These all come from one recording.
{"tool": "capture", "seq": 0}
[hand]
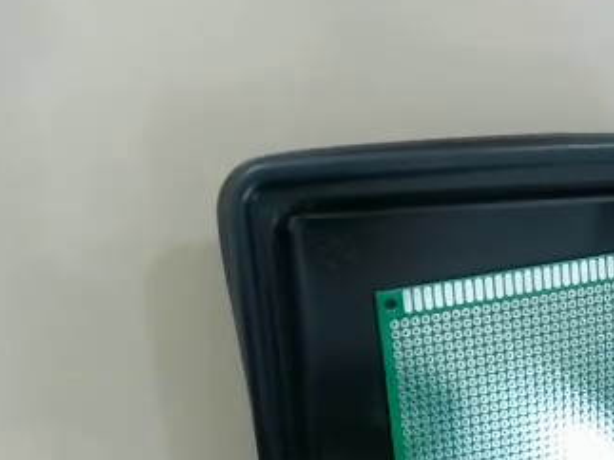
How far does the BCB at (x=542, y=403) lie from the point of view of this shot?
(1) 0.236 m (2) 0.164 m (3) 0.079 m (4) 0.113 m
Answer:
2
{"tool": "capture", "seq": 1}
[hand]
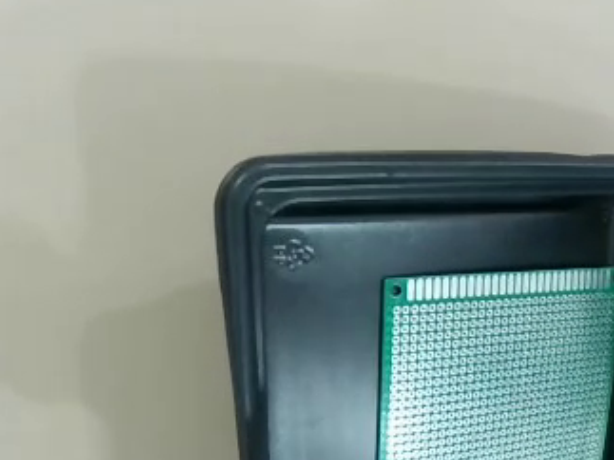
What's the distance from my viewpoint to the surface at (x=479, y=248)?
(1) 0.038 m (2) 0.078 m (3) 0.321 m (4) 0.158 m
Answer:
4
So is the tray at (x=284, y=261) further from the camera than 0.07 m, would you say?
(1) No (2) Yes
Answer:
2
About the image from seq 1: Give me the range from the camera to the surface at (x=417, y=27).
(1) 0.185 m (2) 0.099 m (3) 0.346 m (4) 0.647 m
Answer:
1
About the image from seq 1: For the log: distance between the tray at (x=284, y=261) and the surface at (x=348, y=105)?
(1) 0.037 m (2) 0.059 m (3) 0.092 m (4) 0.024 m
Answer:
2
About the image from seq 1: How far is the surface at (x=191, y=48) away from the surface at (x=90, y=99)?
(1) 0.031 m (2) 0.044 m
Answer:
1
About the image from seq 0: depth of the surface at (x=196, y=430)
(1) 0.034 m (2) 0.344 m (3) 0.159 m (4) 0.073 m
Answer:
3
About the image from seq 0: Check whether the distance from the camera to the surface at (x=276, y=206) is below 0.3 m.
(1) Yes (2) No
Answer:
1
